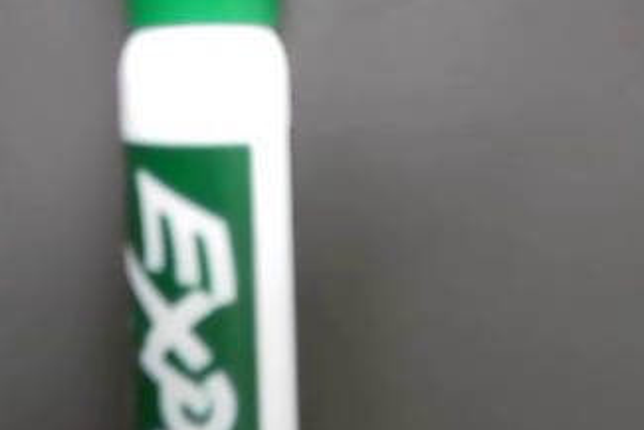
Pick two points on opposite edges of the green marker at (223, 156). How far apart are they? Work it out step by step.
Actual size ≈ 1.8 cm
Opposite edges: (126, 158), (288, 155)
Size in pixels = √((288 − 126)² + (158 − 155)²) = 162 px
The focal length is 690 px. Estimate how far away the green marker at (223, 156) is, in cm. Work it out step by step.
Distance = focal length × actual size / size in pixels = 690 × 1.8 / 162 = 7.7 cm
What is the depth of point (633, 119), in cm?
8.8
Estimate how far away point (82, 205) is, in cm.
9.4
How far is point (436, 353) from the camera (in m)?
0.092
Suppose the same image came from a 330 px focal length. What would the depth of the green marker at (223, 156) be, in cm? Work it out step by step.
Distance = focal length × actual size / size in pixels = 330 × 1.8 / 162 = 3.7 cm
